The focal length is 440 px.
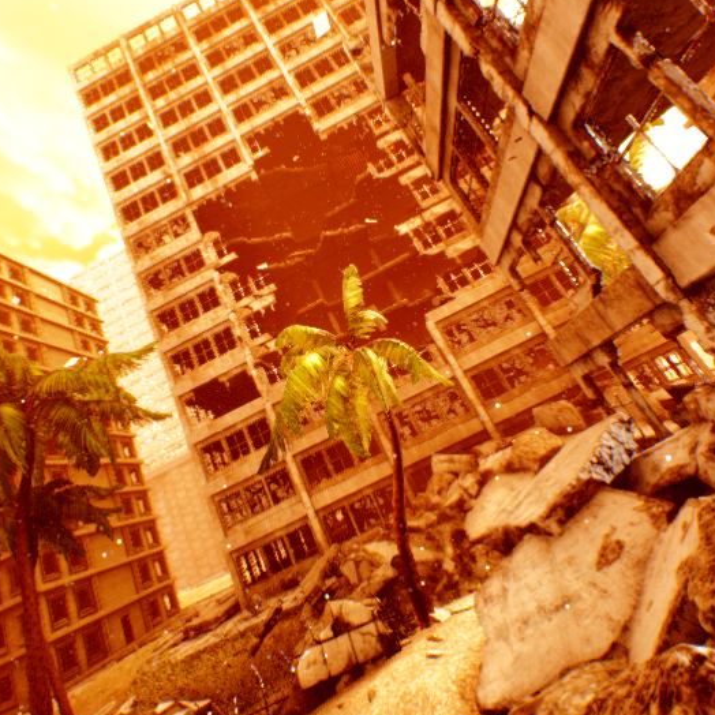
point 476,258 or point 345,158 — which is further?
point 345,158

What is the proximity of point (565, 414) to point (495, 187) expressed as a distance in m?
11.2

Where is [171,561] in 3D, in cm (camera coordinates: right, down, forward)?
(-2915, 3152, 6805)

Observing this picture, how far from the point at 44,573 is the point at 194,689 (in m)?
24.9

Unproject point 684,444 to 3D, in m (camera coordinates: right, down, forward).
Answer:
(4.81, 1.25, 6.93)

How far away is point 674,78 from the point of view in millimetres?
4550

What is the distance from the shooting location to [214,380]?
25537 millimetres

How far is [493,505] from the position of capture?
1556 centimetres

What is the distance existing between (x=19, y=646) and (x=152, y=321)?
2369 centimetres

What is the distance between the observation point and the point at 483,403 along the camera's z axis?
75.2 feet

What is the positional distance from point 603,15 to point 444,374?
19226mm

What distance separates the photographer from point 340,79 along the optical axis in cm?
2851

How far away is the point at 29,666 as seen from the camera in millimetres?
10642

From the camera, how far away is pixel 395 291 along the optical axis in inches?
1272

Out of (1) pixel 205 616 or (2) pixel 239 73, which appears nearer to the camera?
(1) pixel 205 616

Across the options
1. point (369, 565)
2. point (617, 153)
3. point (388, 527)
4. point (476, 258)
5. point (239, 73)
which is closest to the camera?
point (617, 153)

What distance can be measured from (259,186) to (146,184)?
885 cm

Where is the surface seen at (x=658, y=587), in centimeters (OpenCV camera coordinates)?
(298, 227, 474)

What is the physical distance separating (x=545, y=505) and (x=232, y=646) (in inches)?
510

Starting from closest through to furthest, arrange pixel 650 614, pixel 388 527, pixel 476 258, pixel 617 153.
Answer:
pixel 650 614
pixel 617 153
pixel 388 527
pixel 476 258

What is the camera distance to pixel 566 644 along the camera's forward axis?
17.9ft

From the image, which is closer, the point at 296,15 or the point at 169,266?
the point at 169,266

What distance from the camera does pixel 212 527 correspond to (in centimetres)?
6824
